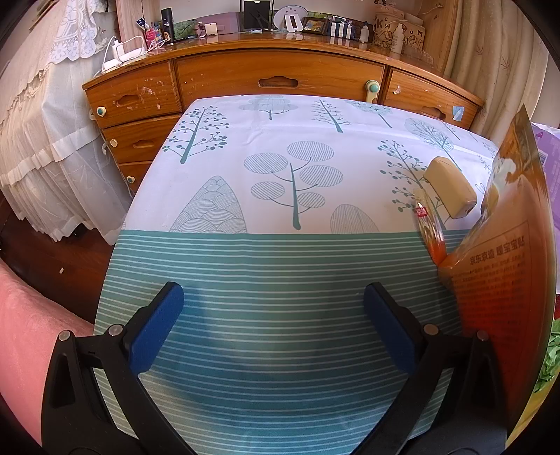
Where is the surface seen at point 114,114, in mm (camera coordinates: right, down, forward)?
(-476, -314, 456)

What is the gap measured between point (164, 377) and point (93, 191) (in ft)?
2.872

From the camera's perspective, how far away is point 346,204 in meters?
0.155

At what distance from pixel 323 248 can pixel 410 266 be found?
0.210 ft

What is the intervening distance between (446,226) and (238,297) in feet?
0.577

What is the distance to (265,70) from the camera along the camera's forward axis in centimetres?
39.6

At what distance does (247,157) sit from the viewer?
18.7cm

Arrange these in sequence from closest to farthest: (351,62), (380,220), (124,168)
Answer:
(380,220) → (351,62) → (124,168)

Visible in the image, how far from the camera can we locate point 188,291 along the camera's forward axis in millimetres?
115

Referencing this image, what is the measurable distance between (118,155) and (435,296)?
0.861 m

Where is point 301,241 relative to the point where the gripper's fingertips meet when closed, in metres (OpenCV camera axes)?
(0.016, -0.022, 0.007)

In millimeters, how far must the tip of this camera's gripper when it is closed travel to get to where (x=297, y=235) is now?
31

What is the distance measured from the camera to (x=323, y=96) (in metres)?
0.434

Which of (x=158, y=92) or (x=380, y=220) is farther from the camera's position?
(x=158, y=92)

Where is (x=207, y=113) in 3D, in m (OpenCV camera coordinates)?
(-0.087, -0.137, 0.247)

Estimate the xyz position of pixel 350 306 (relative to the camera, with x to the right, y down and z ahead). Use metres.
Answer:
(0.043, 0.049, 0.110)

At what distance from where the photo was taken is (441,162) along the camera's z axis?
6.01 inches

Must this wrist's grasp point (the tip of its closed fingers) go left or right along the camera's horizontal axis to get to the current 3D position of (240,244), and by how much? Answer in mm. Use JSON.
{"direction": "left", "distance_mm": 22}

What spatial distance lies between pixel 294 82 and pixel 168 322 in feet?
1.635

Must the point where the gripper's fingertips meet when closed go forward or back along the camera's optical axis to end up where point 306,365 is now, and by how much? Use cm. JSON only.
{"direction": "back", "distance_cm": 3.8}

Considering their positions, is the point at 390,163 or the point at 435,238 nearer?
the point at 435,238

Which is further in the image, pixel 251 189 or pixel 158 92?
pixel 158 92

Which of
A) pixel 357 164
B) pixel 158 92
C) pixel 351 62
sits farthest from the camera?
pixel 158 92

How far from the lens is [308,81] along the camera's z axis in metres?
0.408

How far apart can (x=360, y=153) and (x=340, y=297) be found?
14.5 centimetres

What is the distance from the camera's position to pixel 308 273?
0.123 meters

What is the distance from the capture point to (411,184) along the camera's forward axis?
0.171 m
